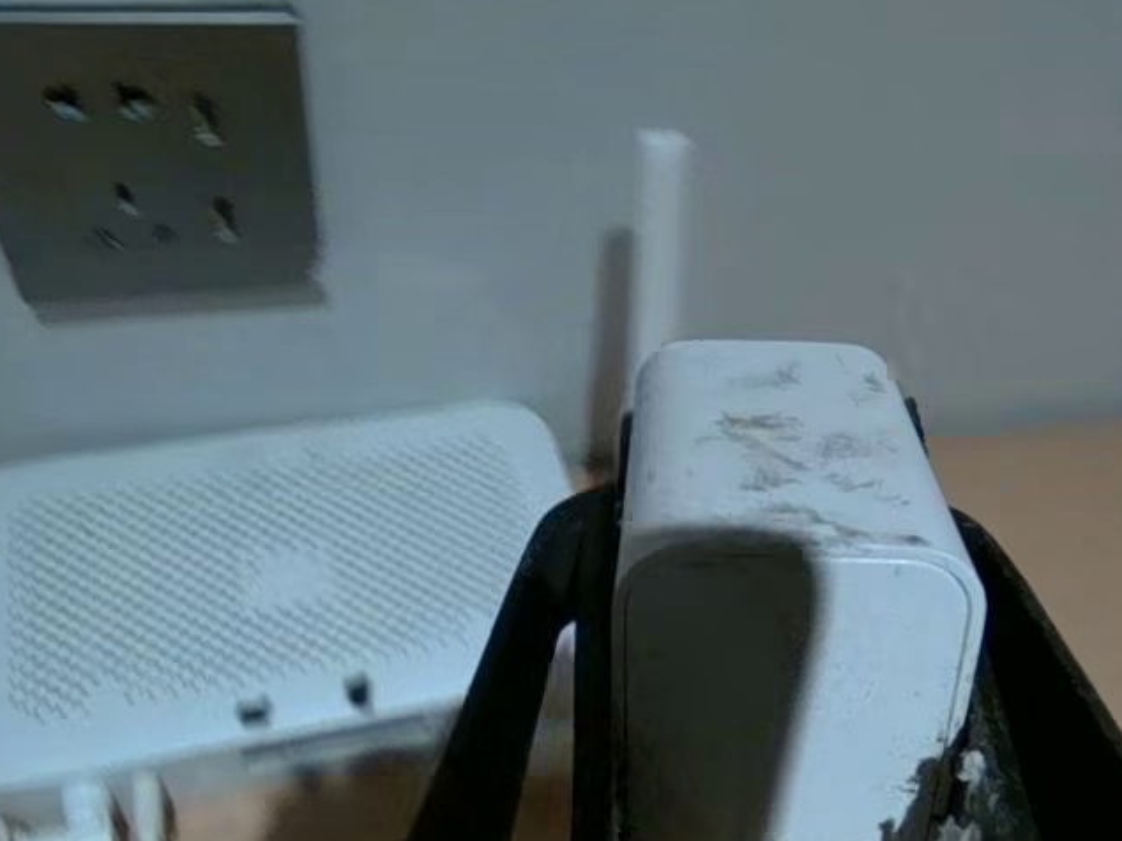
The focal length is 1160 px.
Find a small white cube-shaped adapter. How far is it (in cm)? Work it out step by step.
Pixel: (797, 587)
Edge pixels: (615, 682), (970, 692)
Apparent size = √((970 - 615)² + (692 - 682)²) = 355 px
Actual size ≈ 2.9 cm
Depth = focal length × actual size / apparent size = 1160 × 2.9 / 355 = 9.5 cm
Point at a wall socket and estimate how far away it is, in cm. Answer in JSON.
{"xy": [131, 110], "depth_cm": 30.2}
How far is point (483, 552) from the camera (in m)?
0.41
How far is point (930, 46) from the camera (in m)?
0.36
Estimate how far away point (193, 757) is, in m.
0.36
